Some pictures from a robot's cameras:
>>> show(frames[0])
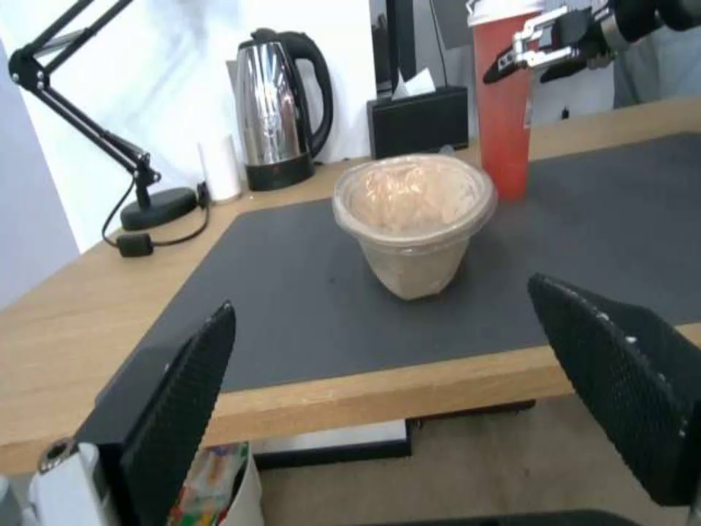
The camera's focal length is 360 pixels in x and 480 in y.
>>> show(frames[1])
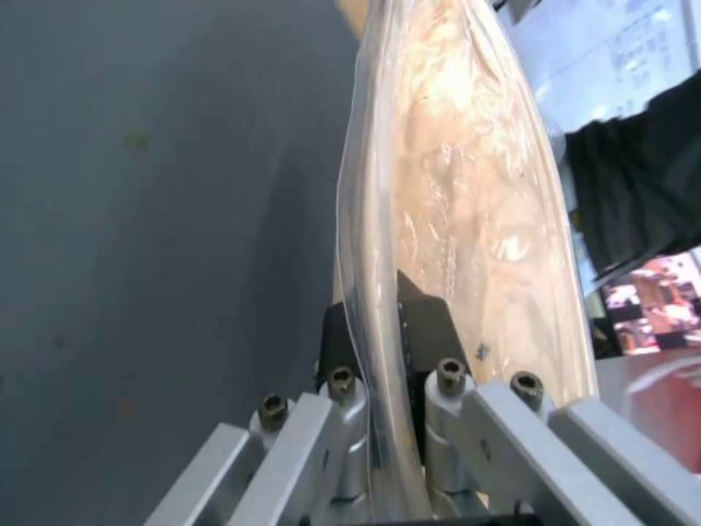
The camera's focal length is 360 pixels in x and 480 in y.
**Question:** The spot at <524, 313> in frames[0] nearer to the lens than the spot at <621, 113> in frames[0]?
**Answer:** yes

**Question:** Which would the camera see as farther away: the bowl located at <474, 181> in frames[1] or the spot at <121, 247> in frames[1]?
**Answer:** bowl located at <474, 181> in frames[1]

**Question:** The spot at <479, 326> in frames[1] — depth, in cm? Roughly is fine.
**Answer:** 18

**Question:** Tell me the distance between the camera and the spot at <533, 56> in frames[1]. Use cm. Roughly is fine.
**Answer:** 231

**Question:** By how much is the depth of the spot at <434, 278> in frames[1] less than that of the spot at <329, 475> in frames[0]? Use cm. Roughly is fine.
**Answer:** 97

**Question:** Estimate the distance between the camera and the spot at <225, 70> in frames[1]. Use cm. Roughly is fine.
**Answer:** 18

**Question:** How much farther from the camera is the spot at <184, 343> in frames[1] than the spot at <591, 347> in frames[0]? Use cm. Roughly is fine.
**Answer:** 4

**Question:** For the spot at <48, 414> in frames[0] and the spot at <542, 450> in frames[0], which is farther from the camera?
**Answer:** spot at <542, 450> in frames[0]

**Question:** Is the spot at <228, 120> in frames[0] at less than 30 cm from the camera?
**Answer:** no

